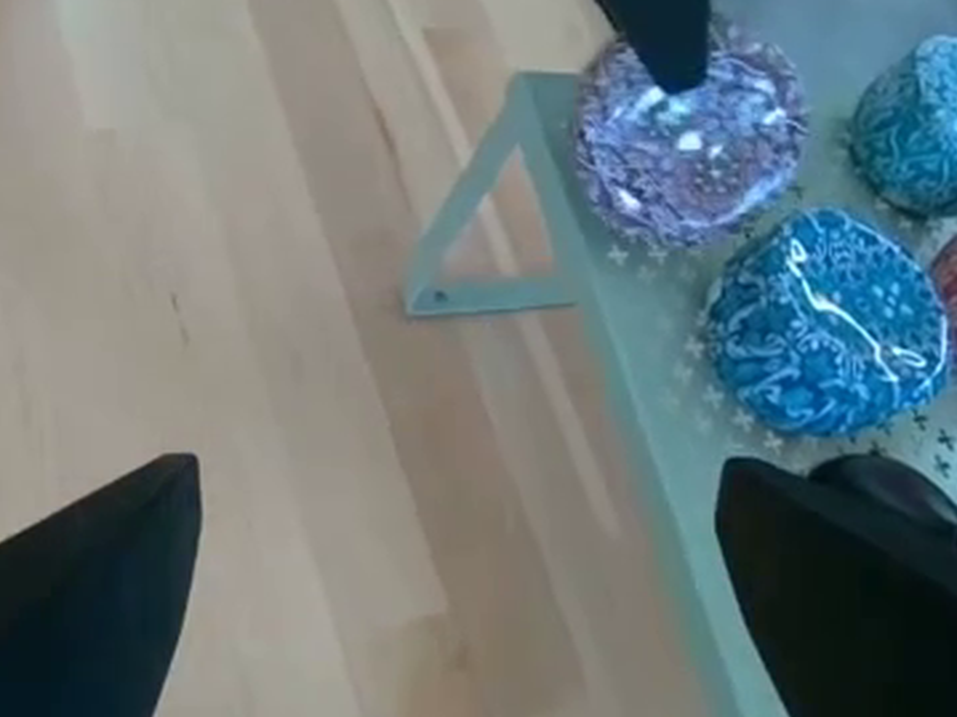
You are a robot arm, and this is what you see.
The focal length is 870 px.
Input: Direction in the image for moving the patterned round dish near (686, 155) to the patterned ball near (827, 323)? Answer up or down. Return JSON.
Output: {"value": "down"}
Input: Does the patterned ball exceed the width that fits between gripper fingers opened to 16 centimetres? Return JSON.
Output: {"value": false}
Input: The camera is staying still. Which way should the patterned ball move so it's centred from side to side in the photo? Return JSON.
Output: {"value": "left"}
